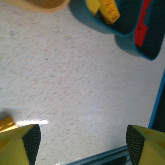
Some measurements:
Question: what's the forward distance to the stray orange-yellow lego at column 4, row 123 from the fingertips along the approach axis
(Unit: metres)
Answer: Approximately 0.095 m.

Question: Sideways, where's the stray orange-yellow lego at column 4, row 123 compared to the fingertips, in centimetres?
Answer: Something like 13.1 cm to the left.

